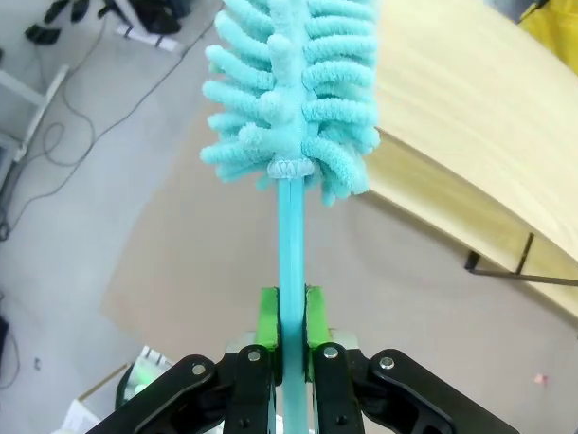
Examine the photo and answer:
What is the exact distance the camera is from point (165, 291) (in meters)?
0.58

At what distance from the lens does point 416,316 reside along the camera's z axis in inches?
22.96

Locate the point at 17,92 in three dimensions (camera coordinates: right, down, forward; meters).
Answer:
(-1.380, -0.643, 1.277)

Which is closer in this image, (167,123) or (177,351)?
(177,351)

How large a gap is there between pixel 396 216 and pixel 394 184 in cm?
17.2

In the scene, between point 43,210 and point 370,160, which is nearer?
point 370,160

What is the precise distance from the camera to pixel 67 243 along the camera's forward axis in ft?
4.79

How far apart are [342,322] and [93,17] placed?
2090 mm

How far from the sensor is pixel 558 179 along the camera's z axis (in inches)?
10.01

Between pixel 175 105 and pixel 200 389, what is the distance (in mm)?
1604

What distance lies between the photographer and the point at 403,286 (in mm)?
587

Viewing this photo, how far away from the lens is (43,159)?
149.4cm

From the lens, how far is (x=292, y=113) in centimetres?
11.0

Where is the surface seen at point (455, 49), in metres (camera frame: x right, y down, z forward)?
(0.149, -0.151, 0.260)

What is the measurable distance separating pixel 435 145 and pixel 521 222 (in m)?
0.11

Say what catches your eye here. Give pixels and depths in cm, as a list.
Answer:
- duster (295, 94): 11.1 cm

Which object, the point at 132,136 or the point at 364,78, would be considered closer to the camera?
the point at 364,78

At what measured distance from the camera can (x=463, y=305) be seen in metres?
0.58
